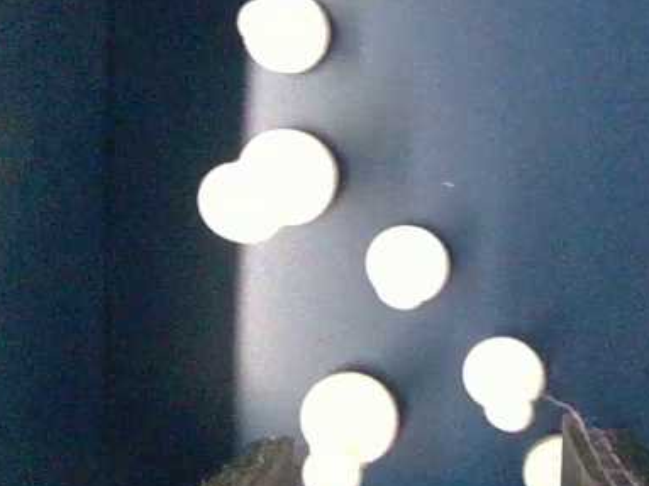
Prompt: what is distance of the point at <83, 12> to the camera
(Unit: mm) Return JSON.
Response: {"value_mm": 143}

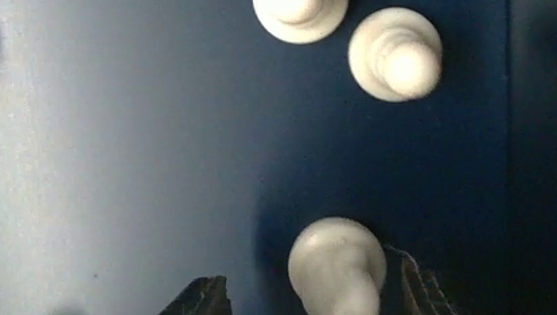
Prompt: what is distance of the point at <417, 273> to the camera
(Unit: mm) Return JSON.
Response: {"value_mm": 91}

